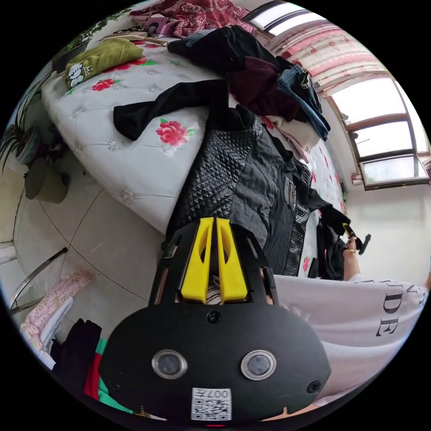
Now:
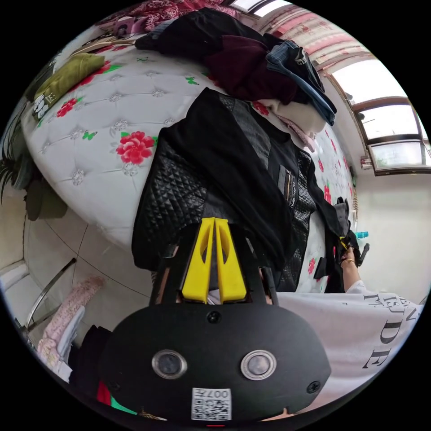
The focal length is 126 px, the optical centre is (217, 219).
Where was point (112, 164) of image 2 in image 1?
[151, 141]
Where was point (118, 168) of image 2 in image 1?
[157, 145]
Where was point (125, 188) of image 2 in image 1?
[162, 162]
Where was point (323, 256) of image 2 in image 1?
[315, 256]
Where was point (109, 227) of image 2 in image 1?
[139, 193]
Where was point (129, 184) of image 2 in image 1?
[166, 160]
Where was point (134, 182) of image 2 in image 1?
[170, 159]
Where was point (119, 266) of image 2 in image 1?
[112, 261]
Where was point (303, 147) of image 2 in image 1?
[300, 159]
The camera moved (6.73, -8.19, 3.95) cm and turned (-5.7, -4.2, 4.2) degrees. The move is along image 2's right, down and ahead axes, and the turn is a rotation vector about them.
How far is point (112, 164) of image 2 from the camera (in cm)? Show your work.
Same point in image 1: (151, 141)
Lens distortion: too large to triangulate
Estimated depth ≈ 19.4 cm
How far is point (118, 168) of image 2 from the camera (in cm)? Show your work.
Same point in image 1: (157, 145)
Lens distortion: too large to triangulate
Estimated depth ≈ 20.0 cm
